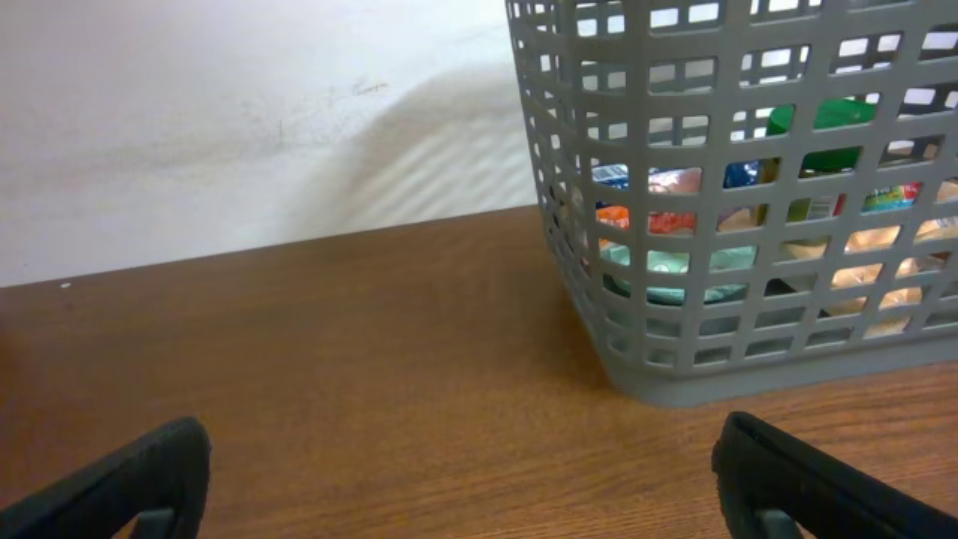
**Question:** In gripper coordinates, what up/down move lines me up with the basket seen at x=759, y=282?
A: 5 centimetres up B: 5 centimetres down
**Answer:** B

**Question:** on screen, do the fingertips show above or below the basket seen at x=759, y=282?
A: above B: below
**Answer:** B

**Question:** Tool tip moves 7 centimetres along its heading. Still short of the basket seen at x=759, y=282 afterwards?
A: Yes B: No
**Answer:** A

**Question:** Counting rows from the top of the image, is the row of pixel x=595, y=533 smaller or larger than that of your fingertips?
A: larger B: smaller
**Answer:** A

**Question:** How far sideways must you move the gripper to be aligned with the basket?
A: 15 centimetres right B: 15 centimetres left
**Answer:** A

